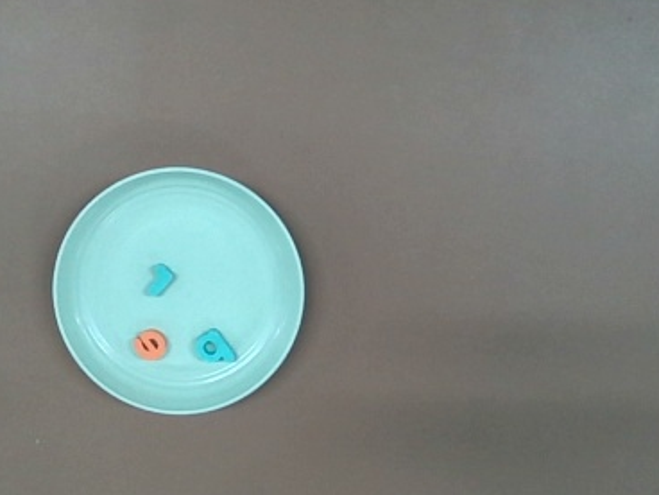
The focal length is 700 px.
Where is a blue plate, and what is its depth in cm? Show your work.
Pixel: (192, 223)
Edges: (54, 291), (303, 291)
Size in pixels = 303 - 54 = 249 px
True size ~ 19.8 cm
Distance from the camera = focal length * true size / size in pixels = 700 * 19.8 / 249 = 55.7 cm
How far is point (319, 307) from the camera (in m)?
0.574
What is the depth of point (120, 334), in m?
0.576
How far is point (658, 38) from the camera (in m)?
0.533
